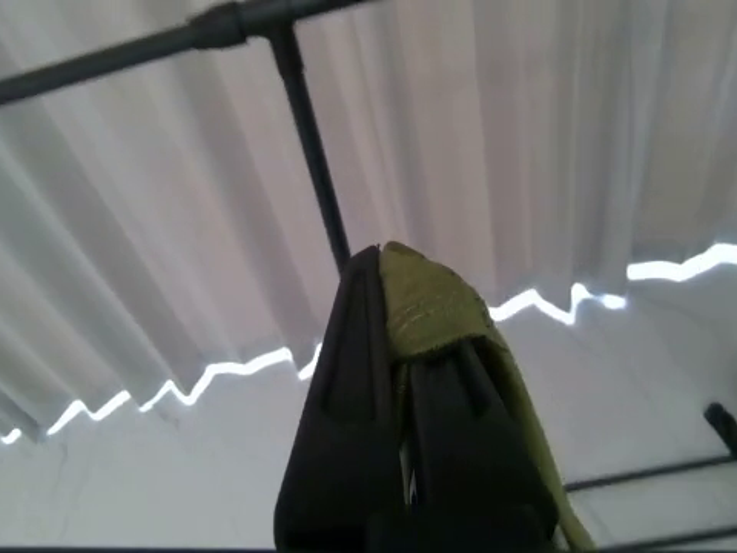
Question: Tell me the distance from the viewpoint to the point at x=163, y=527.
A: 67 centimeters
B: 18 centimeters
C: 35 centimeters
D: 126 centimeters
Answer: D: 126 centimeters

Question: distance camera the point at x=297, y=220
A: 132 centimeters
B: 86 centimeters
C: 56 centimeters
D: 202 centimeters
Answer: A: 132 centimeters

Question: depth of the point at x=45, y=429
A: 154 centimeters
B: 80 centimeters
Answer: A: 154 centimeters

